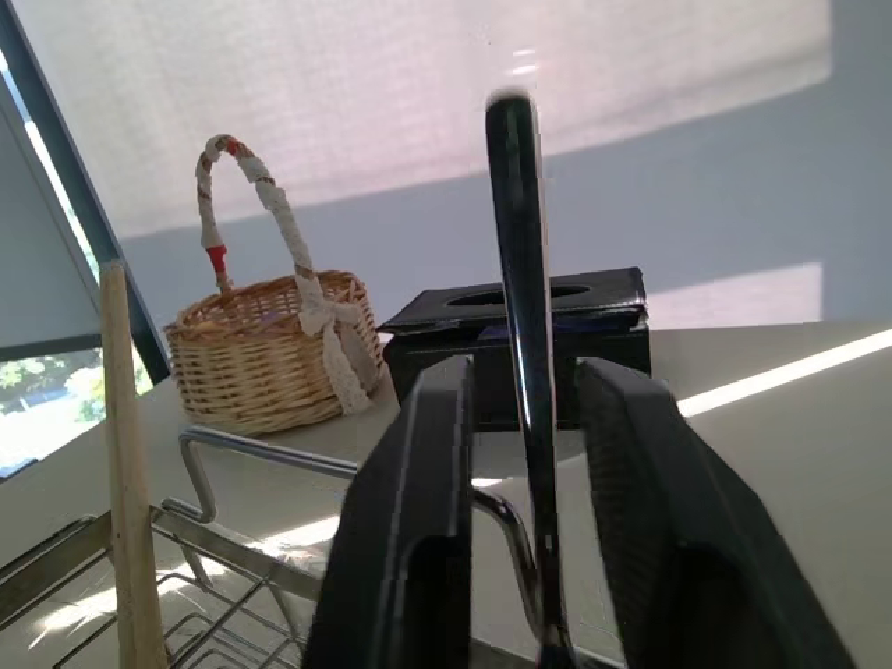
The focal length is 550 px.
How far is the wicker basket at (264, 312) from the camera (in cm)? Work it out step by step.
Physical size ≈ 27.4 cm
Endpoints: (221, 135), (293, 426)
Size in the image = √((293 - 221)² + (426 - 135)²) = 300 px
Distance from the camera = focal length · physical size / size in the image = 550 · 27.4 / 300 = 50.2 cm
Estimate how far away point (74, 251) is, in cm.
101.8
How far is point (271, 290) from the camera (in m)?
0.657
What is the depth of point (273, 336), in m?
0.480
